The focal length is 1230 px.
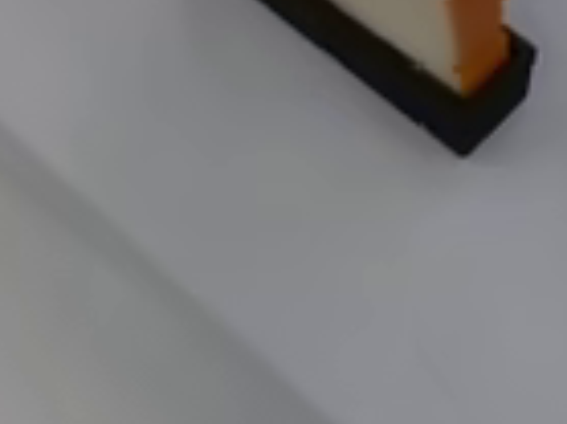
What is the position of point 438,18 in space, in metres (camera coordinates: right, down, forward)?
(0.041, -0.051, 0.335)

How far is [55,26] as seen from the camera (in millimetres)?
434

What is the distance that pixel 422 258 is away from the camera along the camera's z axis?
0.390 metres

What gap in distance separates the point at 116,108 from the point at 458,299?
0.132 m

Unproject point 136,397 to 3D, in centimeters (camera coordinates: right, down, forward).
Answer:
(-5.9, 7.4, 48.9)

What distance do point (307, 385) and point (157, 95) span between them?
0.114 meters

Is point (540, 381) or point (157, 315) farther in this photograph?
point (157, 315)

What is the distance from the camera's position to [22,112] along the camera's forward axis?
425 mm

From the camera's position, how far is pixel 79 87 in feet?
1.394

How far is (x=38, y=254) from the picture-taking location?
514 mm

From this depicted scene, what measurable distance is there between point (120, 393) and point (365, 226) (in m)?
0.148

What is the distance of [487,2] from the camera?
0.338 metres

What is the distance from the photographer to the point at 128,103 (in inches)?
16.56

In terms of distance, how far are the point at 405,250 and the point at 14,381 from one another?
18.9cm

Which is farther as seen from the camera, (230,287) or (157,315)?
(157,315)

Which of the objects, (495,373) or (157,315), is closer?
(495,373)

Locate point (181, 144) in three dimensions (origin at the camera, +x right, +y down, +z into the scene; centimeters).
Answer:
(-3.4, -2.2, 41.3)

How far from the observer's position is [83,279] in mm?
508

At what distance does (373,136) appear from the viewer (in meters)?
0.407

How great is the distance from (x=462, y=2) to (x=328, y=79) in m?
0.095

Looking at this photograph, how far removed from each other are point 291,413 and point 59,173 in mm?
138
